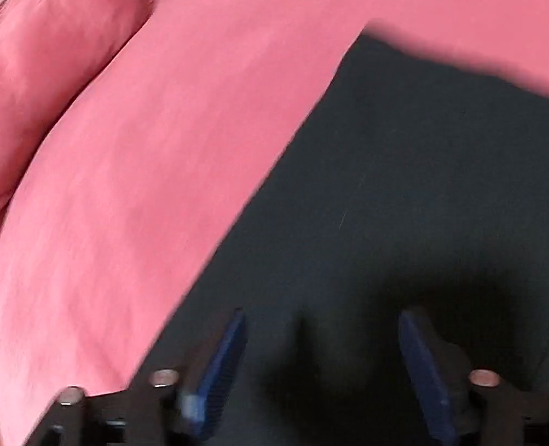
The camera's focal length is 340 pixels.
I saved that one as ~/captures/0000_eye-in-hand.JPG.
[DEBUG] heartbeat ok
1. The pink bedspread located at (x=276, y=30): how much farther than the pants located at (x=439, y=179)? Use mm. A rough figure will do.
158 mm.
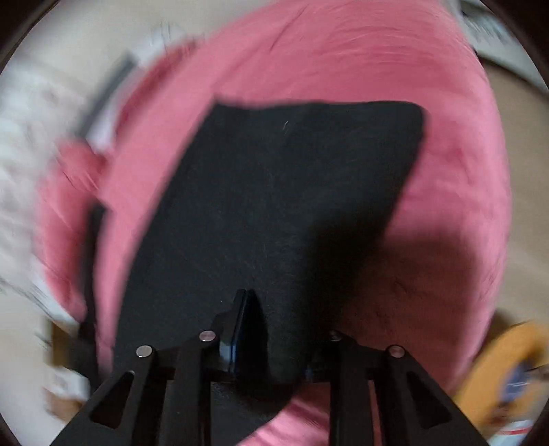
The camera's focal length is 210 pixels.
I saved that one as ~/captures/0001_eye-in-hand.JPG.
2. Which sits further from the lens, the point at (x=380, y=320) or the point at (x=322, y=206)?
The point at (x=322, y=206) is further.
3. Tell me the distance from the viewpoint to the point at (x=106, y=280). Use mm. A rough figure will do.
330 mm from the camera.
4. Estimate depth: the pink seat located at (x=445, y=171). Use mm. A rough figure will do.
About 93 mm.
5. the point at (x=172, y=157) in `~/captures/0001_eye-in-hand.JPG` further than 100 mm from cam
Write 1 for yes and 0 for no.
1
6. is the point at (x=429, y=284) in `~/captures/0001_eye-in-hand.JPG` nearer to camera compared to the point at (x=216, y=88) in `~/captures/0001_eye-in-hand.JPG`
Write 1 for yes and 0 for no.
1
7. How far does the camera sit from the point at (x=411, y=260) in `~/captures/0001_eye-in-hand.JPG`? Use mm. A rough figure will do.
Roughly 97 mm.
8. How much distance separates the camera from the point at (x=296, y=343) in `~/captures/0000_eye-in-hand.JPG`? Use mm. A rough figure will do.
Looks like 175 mm.
